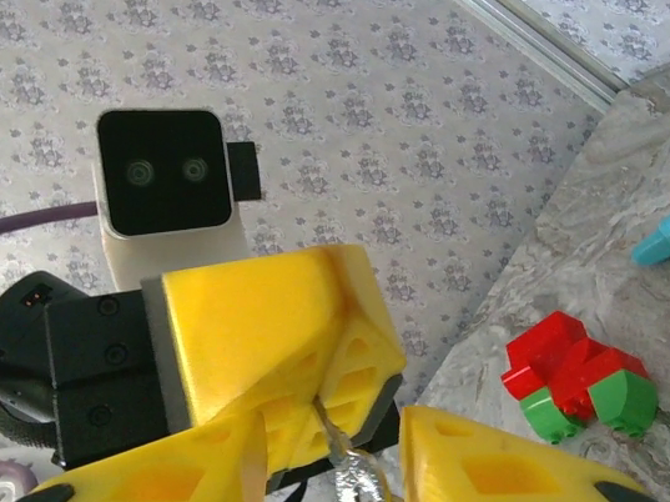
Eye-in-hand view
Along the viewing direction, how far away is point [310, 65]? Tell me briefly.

686 millimetres, roughly.

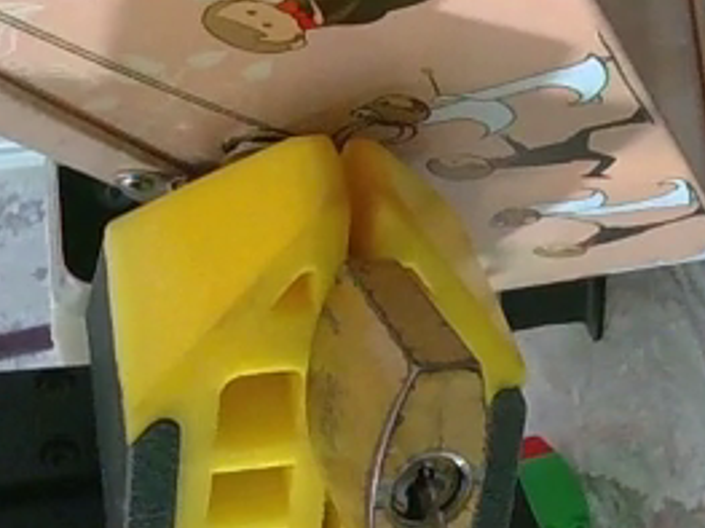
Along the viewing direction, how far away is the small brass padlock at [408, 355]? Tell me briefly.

107 millimetres, roughly.

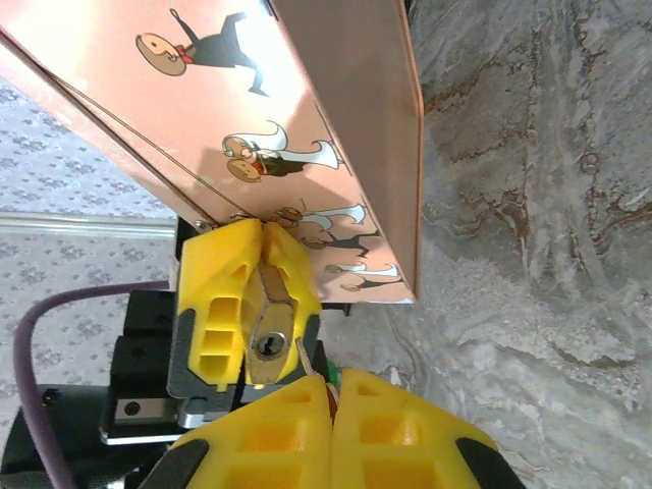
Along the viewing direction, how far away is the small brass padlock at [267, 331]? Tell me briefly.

115 millimetres, roughly.

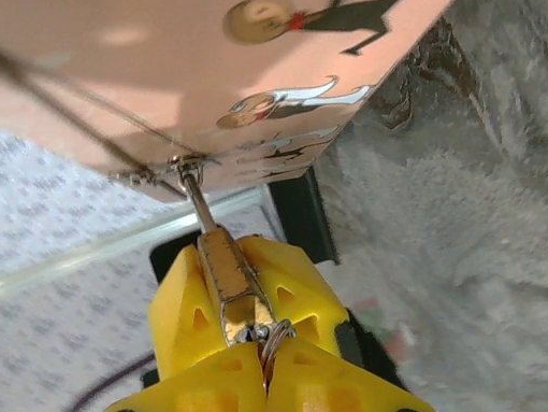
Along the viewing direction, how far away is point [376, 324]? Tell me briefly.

357 millimetres, roughly.

